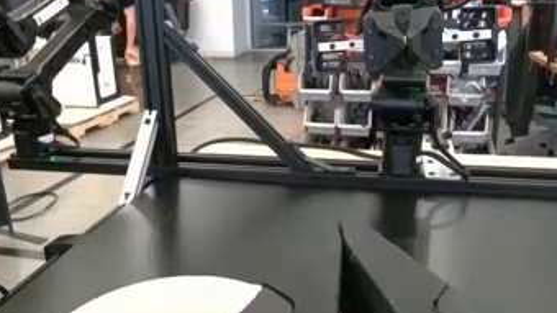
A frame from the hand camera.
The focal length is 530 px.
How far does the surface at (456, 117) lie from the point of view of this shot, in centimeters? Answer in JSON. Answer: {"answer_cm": 235.1}
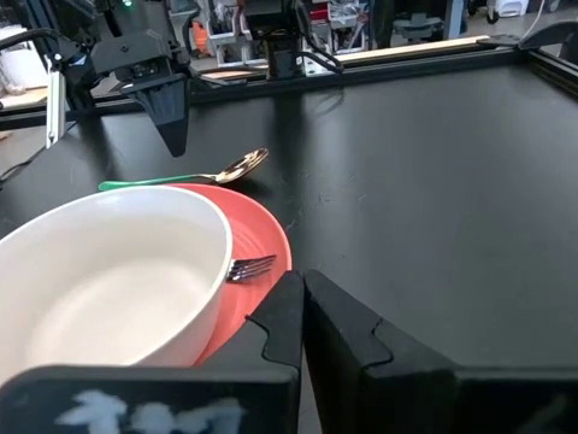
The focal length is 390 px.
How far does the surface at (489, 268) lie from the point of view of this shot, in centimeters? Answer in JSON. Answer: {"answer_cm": 28.9}
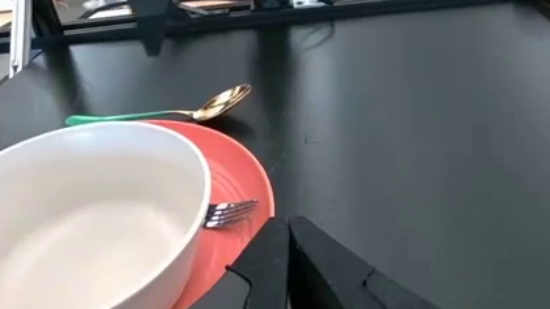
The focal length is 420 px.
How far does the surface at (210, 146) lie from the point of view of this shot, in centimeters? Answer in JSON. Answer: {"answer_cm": 33.6}
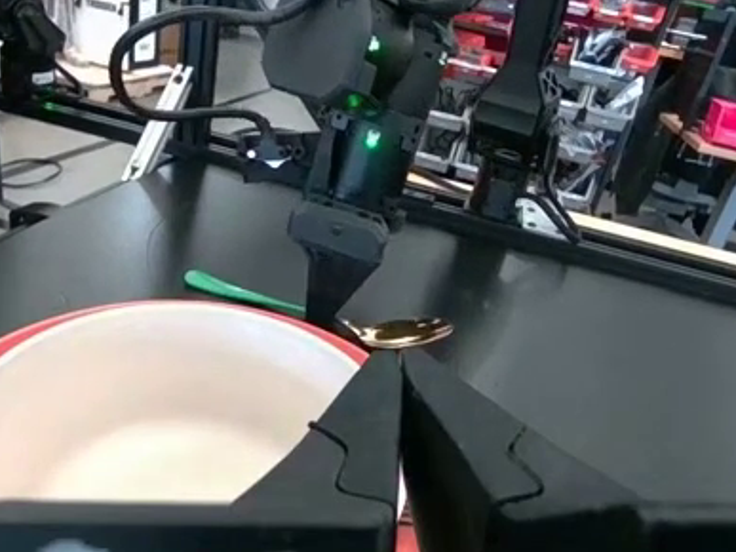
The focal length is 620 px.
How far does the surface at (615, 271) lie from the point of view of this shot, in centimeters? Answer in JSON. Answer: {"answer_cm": 66.2}
